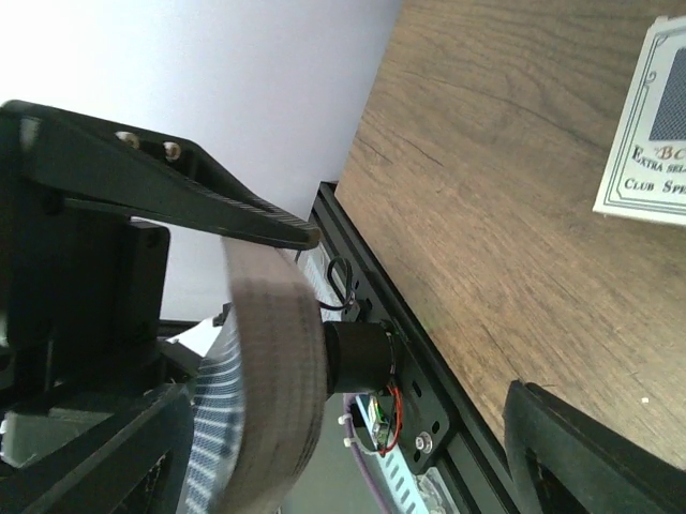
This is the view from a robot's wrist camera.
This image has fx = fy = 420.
<question>Distance to point (x=642, y=411) exceeds distance to point (x=83, y=489) by how much? (Unit: cm) No need to be exact.</question>
<answer>Approx. 14 centimetres.</answer>
<question>Distance to point (x=357, y=176) exceeds distance to point (x=579, y=94) by how much? (Unit: cm) No need to be exact.</question>
<answer>Approx. 26 centimetres.</answer>
<question>Distance to point (x=390, y=345) exceeds distance to point (x=567, y=117) by how much? (Unit: cm) No need to be exact.</question>
<answer>Approx. 11 centimetres.</answer>
<question>Find the distance between point (x=383, y=125) and the camera. (Unit: cm) No need to be exact.</question>
<answer>Approx. 46 centimetres.</answer>
<question>I want to know how far point (x=83, y=489) is from point (x=383, y=125). (Unit: cm) No need to be exact.</question>
<answer>Approx. 45 centimetres.</answer>
